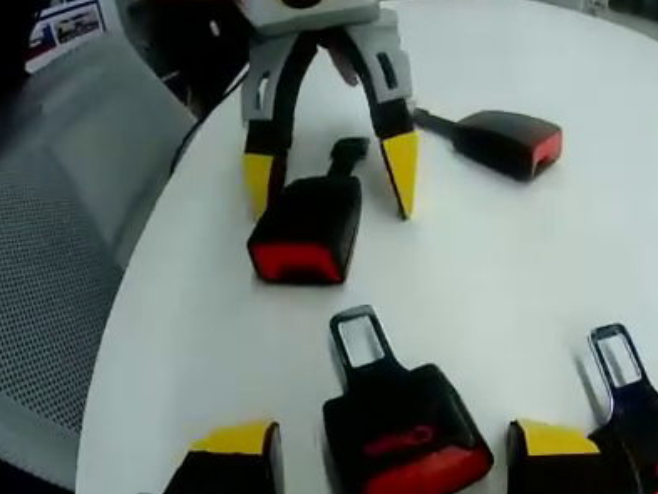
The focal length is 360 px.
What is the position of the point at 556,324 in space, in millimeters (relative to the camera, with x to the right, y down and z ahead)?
(110, 36, 144)

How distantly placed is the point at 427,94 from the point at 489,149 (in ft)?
0.552

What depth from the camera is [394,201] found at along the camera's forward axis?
23.9 cm

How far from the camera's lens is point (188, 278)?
229 millimetres

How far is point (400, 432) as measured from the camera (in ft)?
0.320

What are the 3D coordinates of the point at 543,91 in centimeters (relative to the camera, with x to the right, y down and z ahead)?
(24.5, -19.3, 33.8)

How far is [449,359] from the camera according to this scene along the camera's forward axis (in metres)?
0.147

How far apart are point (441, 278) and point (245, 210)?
16.2 cm

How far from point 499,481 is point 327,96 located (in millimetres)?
449

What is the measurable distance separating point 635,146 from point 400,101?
10.13 inches

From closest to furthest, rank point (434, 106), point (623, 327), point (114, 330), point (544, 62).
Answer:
point (623, 327), point (114, 330), point (434, 106), point (544, 62)

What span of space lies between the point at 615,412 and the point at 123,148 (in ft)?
1.596

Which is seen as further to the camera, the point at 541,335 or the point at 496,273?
the point at 496,273

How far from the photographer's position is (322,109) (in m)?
0.404

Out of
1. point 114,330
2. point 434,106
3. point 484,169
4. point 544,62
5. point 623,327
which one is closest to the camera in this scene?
point 623,327

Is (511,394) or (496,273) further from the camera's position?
(496,273)

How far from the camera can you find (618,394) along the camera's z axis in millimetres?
96

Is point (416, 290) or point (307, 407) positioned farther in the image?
point (416, 290)

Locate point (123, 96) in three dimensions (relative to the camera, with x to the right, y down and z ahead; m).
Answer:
(-0.264, -0.191, 0.364)

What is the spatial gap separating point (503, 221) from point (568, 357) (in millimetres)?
100

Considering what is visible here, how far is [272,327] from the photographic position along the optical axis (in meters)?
0.183

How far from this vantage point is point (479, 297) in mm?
167

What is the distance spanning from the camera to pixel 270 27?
0.171 m
